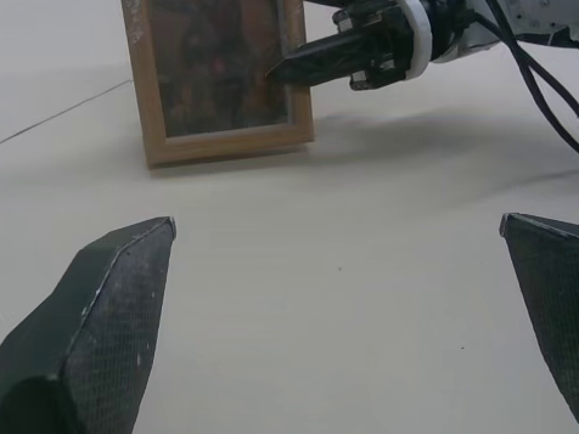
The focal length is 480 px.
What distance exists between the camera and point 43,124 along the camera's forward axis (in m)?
0.362

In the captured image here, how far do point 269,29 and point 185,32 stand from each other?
0.058 metres

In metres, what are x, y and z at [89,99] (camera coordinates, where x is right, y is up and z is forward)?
(-0.171, 0.101, 0.404)

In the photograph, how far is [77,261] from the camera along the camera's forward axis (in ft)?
0.240

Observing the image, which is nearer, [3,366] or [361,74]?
[3,366]

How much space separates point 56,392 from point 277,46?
0.312 meters

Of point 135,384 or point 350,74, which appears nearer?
point 135,384

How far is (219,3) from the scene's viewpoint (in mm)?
320

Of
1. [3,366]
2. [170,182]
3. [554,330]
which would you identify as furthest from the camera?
[170,182]

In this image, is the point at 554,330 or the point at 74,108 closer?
the point at 554,330

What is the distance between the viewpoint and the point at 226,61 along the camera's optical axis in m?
0.330

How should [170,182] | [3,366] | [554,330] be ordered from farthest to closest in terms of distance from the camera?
[170,182]
[554,330]
[3,366]

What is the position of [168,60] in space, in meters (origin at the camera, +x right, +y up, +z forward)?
(-0.082, 0.107, 0.320)

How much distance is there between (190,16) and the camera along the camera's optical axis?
318 mm

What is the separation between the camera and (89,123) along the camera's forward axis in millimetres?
369

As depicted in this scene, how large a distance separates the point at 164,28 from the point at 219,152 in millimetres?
92

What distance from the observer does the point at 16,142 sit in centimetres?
34.0

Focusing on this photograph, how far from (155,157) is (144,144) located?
0.039 ft

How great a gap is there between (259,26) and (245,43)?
0.016 meters

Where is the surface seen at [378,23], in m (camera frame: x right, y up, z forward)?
(0.060, 0.131, 0.317)

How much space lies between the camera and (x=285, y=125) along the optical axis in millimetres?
348

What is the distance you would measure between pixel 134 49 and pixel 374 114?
0.657 feet

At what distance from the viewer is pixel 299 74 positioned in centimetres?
32.9
